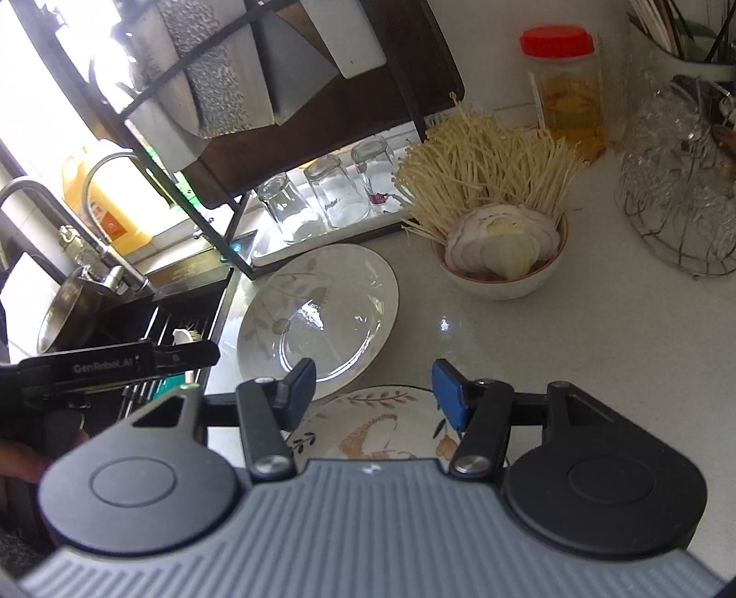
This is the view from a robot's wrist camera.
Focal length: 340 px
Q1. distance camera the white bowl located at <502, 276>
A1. ~23.9 centimetres

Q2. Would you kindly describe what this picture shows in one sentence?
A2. A gripper with blue-tipped fingers is held over a kitchen counter with patterned plates, a bowl of thin pale strands and cut onion, drinking glasses and a sink to the left.

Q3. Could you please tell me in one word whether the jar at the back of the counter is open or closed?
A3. Closed

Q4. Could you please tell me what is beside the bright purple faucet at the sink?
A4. The faucet is actually silver-coloured, and a yellow bottle stands beside it.

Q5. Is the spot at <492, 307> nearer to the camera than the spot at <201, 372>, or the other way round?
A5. The spot at <492, 307>

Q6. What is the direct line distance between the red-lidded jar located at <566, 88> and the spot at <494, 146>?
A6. ~16.3 centimetres

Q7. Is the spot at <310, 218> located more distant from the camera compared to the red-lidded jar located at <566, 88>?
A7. Yes

